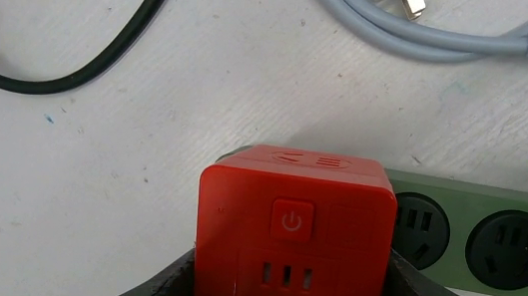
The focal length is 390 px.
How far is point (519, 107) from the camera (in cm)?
18.4
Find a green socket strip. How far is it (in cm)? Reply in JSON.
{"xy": [508, 244], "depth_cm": 16.7}
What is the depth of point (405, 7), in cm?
17.6
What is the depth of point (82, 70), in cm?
19.9
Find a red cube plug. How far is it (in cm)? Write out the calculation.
Pixel: (293, 263)
Edge pixels: (196, 238), (387, 266)
Size in the image = √((387 - 196)² + (266 - 238)²) = 193 px
Physical size ≈ 5.8 cm
Distance = focal length × physical size / size in the image = 390 × 5.8 / 193 = 11.7 cm
